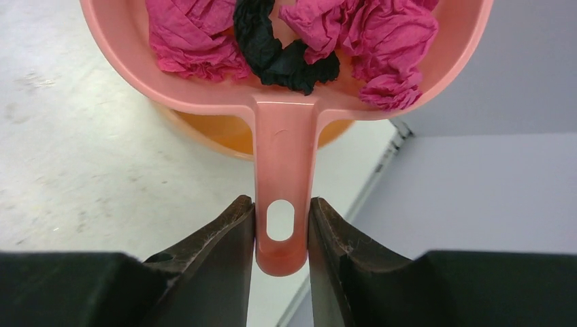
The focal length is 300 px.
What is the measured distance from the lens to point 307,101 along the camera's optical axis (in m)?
0.12

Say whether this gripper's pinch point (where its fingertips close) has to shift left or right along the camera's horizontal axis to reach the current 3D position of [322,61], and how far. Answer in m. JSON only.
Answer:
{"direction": "right", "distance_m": 0.018}

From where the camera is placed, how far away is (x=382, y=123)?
2.037 feet

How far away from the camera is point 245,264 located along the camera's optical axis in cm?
12.2

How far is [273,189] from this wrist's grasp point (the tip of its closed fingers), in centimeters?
2.1

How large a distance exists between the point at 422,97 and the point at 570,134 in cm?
45.9

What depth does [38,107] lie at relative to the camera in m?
0.37

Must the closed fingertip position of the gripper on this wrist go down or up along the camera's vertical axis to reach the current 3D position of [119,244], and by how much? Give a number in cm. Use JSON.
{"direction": "down", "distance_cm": 10.0}

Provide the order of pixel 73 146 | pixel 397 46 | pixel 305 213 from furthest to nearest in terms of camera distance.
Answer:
1. pixel 73 146
2. pixel 305 213
3. pixel 397 46

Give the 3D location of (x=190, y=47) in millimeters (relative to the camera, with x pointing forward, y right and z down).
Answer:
(115, -37, -45)

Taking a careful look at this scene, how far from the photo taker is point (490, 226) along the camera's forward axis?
417 millimetres

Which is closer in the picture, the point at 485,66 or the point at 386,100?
the point at 386,100

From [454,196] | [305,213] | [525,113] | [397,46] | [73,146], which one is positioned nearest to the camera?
[397,46]

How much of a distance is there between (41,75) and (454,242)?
24.26 inches

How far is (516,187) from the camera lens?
0.42m

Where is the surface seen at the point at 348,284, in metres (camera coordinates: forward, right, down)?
(0.062, 0.013, 0.025)

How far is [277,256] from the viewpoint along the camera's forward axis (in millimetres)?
138

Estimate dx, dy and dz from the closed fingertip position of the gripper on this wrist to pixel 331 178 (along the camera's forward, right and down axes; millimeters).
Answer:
(425, 91, 11)

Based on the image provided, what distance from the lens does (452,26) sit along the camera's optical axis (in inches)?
4.43

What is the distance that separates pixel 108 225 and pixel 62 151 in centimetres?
11.7

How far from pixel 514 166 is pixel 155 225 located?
55.1cm

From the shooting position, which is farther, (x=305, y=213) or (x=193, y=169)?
(x=193, y=169)

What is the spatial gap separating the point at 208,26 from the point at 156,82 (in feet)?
0.10

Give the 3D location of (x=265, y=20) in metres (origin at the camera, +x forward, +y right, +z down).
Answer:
(0.114, -0.008, -0.055)

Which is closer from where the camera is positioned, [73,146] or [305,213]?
[305,213]

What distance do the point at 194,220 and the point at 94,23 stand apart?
0.40m

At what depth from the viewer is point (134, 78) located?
10.5 cm
